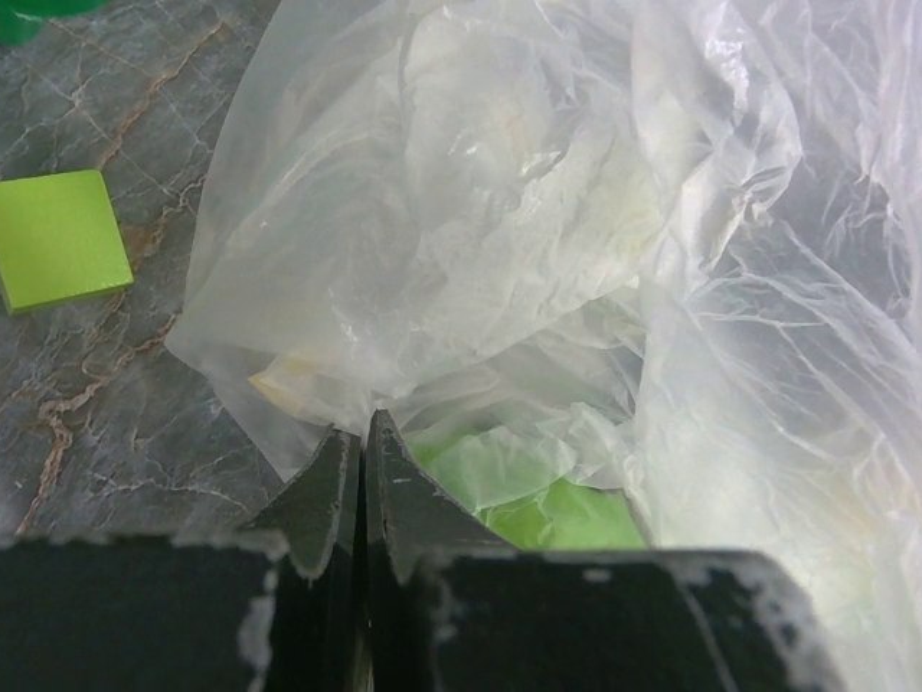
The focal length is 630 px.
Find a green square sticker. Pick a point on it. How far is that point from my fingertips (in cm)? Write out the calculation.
Where the fingertips would meet: at (364, 425), depth ≈ 14.9 cm
Green square sticker: at (46, 219), depth ≈ 12.5 cm
Forward = object depth - fingertip depth = 12.5 - 14.9 = -2.4 cm
Right of the fingertips ≈ -6.4 cm
Down from the fingertips ≈ -4.4 cm
Distance = sqrt(forward^2 + right^2 + down^2) = sqrt((-2.4)^2 + (-6.4)^2 + (-4.4)^2) = 8.1 cm
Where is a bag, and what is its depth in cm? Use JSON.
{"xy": [585, 219], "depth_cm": 20.5}
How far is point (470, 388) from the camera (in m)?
0.18
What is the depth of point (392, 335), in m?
0.18
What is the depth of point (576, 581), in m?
0.03
